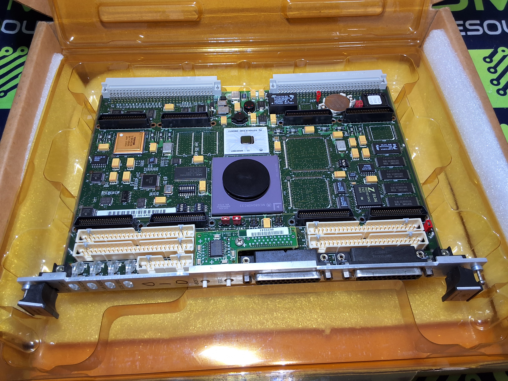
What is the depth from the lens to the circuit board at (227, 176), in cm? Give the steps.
Edge pixels: (76, 209), (427, 209)
Physical size parallel to the image plane ≈ 24.4 cm
Size in pixels = 427 - 76 = 351 px
Focal length ≈ 410 px
Distance = focal length × physical size / size in pixels = 410 × 24.4 / 351 = 28.5 cm
